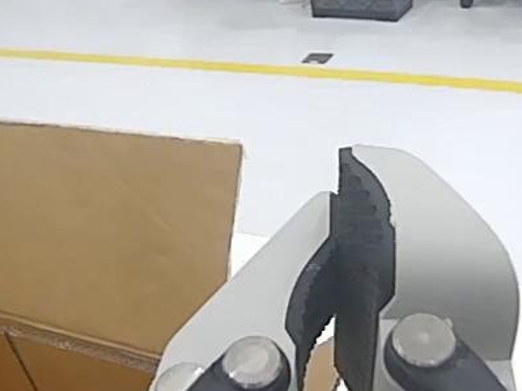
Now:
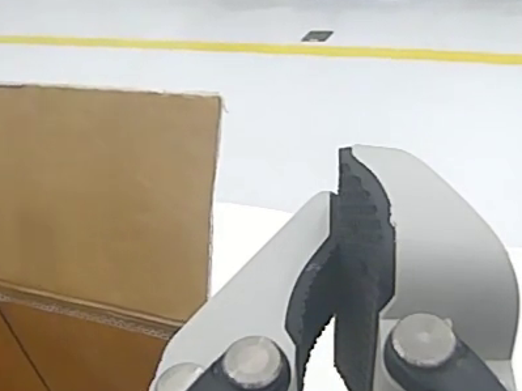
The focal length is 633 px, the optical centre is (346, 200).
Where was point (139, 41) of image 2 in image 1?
[139, 58]
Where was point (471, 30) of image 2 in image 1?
[470, 56]
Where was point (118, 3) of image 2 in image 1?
[119, 19]
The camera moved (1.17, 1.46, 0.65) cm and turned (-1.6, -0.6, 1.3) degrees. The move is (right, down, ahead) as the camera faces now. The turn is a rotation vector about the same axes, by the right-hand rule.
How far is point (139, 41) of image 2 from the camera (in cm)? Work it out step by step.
Match in image 1: (139, 58)
Lens distortion: small
Without the rotation = (139, 58) rotated by (1.6, 0.6, -1.3) degrees = (142, 45)
Parallax in y = 45 - 41 = 4 px, too small to triangulate
Estimated depth: about 282.2 cm
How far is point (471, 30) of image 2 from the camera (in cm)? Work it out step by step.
Match in image 1: (470, 56)
Lens distortion: small
Without the rotation = (470, 56) rotated by (1.6, 0.6, -1.3) degrees = (474, 34)
Parallax in y = 34 - 30 = 4 px, too small to triangulate
Estimated depth: about 243.4 cm
